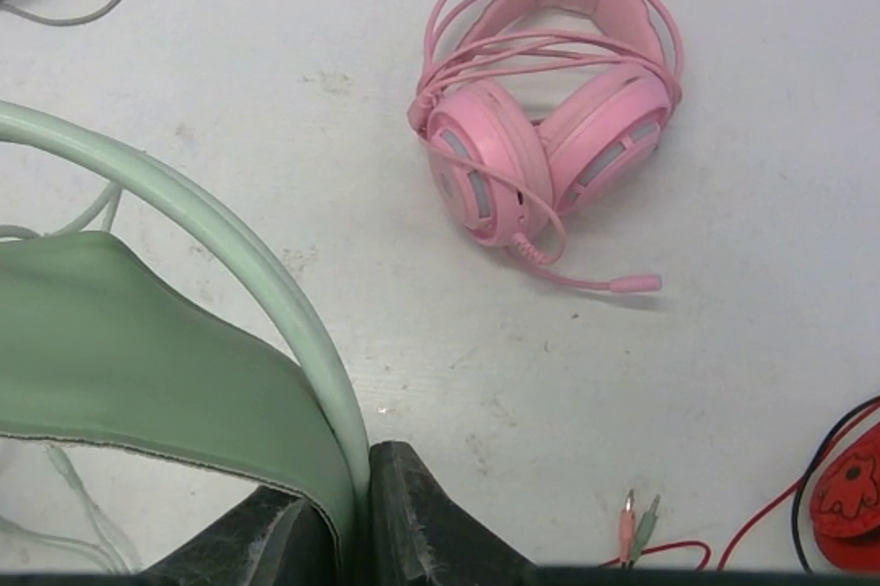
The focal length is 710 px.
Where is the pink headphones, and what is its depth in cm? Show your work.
Position in the image: (518, 169)
Edges: (410, 110), (659, 136)
Span in pixels = sqrt((659 - 410)^2 + (136 - 110)^2) = 250 px
Real span: about 15.6 cm
Distance from the camera = focal length * real span / span in pixels = 710 * 15.6 / 250 = 44.3 cm
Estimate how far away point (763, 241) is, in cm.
48.6
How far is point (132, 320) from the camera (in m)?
0.112
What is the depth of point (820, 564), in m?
0.449
